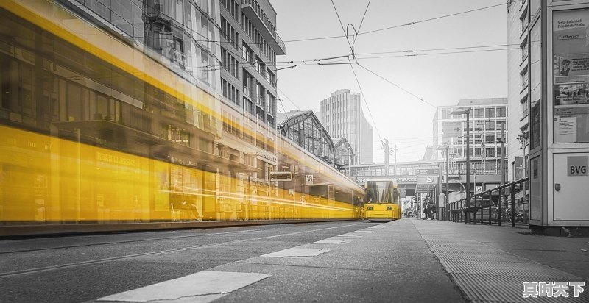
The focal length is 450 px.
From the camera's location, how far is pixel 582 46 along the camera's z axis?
389 inches

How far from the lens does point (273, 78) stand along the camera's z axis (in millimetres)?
53406

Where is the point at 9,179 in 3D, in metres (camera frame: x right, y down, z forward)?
(-5.27, 0.51, 8.38)

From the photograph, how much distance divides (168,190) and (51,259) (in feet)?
26.8

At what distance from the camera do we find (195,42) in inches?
990

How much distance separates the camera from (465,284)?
304 cm

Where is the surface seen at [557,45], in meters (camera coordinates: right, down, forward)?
(5.88, -2.36, 10.10)

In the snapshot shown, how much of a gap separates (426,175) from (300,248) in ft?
181

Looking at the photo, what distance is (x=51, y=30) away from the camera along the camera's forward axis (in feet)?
30.2

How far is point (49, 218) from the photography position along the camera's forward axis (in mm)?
9438

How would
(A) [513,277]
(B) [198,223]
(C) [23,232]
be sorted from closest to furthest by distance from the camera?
(A) [513,277]
(C) [23,232]
(B) [198,223]

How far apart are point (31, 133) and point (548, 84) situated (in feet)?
35.9

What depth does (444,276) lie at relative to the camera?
346cm

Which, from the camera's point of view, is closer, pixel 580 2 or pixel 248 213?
pixel 580 2

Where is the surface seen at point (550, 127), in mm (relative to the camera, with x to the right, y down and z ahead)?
(5658, -529, 10000)

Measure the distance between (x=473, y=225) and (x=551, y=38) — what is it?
423 inches

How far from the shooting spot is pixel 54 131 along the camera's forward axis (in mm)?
9375

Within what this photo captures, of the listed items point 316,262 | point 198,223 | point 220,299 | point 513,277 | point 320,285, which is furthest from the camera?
point 198,223

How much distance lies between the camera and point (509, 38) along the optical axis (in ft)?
160

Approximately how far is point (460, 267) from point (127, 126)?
9201 millimetres

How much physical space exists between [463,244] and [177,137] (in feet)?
26.8

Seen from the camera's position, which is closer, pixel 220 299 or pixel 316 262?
pixel 220 299

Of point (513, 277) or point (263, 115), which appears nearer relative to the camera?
point (513, 277)
